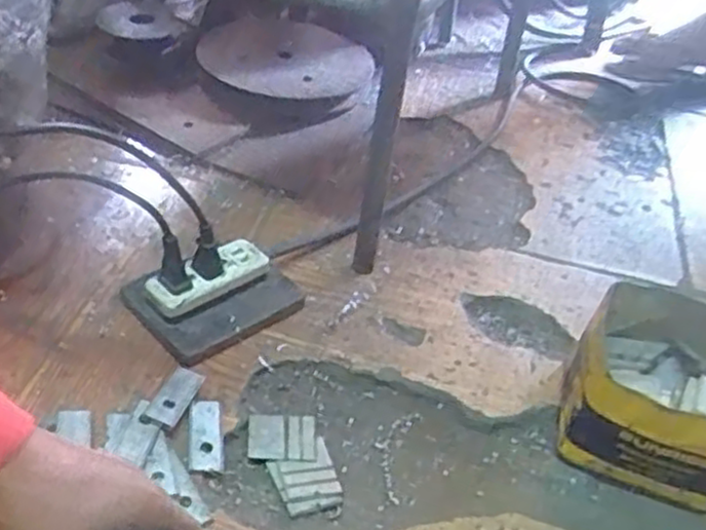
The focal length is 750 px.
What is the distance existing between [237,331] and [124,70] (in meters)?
0.460

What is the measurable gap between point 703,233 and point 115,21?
0.715 meters

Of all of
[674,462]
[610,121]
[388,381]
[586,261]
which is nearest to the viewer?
[674,462]

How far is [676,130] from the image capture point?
1031 millimetres

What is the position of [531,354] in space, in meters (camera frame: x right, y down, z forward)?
(0.147, 0.076, 0.672)

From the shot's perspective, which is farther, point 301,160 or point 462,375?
point 301,160

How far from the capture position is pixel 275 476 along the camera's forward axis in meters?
0.539

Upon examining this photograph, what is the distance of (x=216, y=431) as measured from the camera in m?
0.547

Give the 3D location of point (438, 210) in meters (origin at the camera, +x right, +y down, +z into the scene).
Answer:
(0.087, -0.058, 0.827)

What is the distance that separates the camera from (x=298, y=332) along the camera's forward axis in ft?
2.083

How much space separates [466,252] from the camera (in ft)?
2.508

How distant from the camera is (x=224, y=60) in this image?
919 mm

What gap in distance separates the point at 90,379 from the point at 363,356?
0.732 ft

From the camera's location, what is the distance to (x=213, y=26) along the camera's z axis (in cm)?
96.9

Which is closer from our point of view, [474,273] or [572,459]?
[572,459]

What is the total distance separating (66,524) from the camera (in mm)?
314

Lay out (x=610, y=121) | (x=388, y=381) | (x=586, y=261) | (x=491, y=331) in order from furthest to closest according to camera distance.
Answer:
1. (x=610, y=121)
2. (x=586, y=261)
3. (x=491, y=331)
4. (x=388, y=381)

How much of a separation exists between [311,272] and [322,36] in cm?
42.8

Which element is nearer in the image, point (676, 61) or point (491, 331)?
point (491, 331)

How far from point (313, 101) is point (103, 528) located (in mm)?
641

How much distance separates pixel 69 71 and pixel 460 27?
0.623 meters

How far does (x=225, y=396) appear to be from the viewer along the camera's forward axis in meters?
0.574

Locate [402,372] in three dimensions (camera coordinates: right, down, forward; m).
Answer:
(0.039, 0.087, 0.627)
